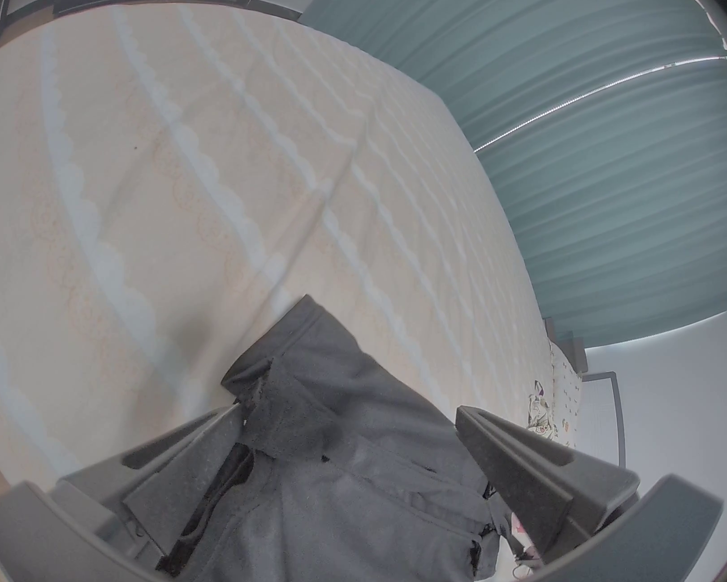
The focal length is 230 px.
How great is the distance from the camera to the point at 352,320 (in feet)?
0.574

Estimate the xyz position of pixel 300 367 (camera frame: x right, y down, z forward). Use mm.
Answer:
(-37, 45, 130)

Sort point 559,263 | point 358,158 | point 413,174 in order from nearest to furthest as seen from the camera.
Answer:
point 358,158 → point 413,174 → point 559,263

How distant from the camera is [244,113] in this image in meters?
0.149

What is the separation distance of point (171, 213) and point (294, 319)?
9.4 cm

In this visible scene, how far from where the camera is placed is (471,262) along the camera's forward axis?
0.410 metres

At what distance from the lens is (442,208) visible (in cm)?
36.7

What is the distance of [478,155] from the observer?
1.246m

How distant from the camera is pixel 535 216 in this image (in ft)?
4.114

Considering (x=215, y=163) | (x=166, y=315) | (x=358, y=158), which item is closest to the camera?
(x=166, y=315)

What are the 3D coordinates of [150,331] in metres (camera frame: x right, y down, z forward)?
(-0.098, 0.018, 0.082)

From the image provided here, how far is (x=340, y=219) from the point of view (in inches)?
7.63

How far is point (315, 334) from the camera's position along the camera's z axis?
0.144 metres

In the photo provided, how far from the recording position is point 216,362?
101mm

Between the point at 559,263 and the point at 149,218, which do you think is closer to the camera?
the point at 149,218

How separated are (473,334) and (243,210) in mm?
340

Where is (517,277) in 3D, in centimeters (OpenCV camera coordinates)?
(58.1, -5.3, 79.2)

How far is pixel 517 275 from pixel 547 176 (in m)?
0.856

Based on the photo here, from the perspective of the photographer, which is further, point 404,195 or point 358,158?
point 404,195

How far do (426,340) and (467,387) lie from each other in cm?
11.9

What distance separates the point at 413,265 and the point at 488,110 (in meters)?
1.476

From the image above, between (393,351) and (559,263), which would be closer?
(393,351)

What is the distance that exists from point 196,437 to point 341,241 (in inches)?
6.40
